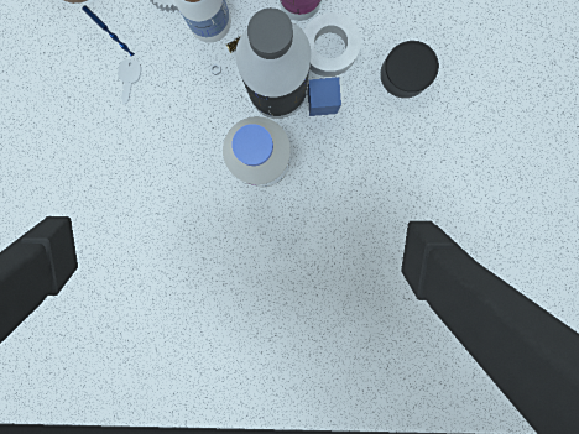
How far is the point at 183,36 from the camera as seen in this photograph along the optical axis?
1.411 ft

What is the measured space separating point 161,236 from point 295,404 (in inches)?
8.42

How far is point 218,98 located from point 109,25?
0.460 feet

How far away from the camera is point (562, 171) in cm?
43.4

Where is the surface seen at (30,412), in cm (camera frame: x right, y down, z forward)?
(-27.0, 20.3, 44.6)

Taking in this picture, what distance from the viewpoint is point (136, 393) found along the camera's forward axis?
1.458 feet

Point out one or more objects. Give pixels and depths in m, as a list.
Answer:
- bottle (257, 151): 0.315 m
- key (129, 77): 0.429 m
- cylinder (408, 69): 0.405 m
- block (324, 97): 0.393 m

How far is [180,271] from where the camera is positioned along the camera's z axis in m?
0.439

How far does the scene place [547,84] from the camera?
1.415 ft

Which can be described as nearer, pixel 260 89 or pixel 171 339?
pixel 260 89

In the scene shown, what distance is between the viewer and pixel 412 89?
0.406 meters

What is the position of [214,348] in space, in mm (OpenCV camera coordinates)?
(-77, 131, 442)

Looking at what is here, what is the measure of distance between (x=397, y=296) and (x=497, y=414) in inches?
5.67

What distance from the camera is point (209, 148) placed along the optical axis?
0.434 m

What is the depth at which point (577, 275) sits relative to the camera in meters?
0.438

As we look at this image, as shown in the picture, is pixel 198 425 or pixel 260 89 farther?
pixel 198 425

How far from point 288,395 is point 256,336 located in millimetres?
65
